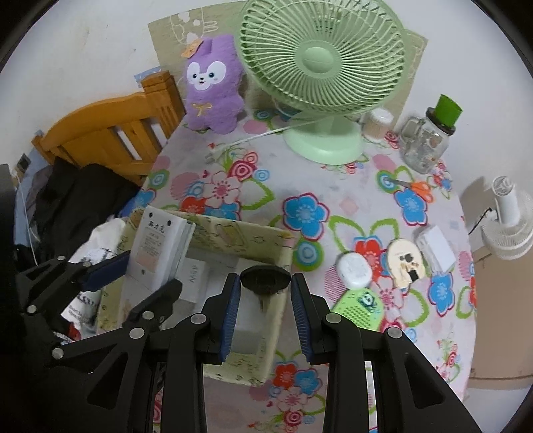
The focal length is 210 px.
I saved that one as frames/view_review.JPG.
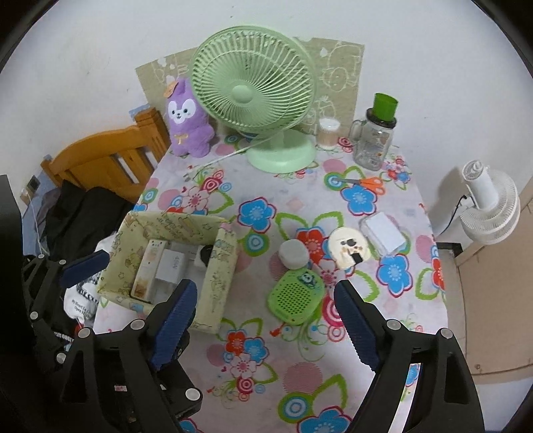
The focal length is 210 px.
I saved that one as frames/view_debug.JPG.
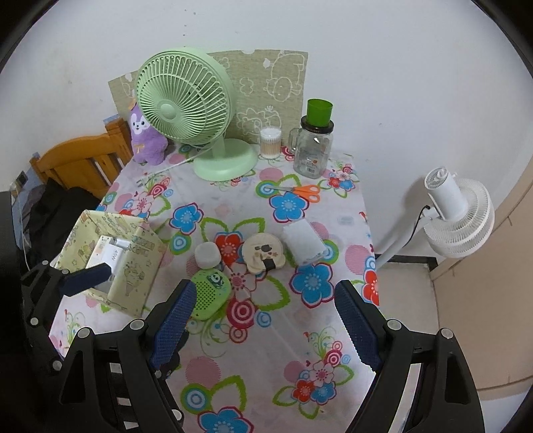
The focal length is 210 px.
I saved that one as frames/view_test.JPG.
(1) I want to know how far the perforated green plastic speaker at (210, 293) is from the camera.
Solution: Its depth is about 0.319 m.
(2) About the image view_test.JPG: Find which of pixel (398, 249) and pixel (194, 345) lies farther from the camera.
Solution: Pixel (398, 249) lies farther out.
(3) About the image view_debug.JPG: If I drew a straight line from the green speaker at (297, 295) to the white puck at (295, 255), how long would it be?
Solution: 0.064 m
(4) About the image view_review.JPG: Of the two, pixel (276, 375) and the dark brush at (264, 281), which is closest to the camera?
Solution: The dark brush at (264, 281) is closer to the camera.
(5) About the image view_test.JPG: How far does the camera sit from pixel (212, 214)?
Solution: Around 0.423 m.
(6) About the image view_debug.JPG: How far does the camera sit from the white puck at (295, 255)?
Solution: Roughly 0.324 m.
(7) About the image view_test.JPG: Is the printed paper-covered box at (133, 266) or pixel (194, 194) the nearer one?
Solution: The printed paper-covered box at (133, 266).
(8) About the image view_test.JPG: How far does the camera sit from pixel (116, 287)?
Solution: I'd estimate 0.232 m.
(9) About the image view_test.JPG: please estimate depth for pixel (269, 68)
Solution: Approximately 0.385 m.
